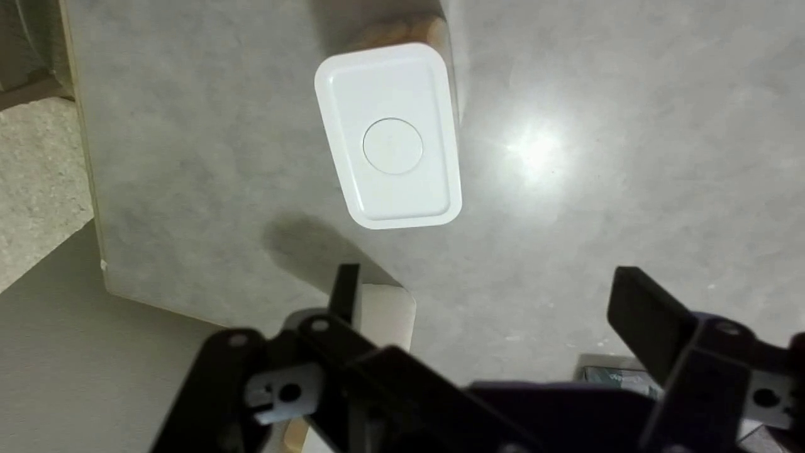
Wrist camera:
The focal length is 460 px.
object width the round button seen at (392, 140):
5 cm
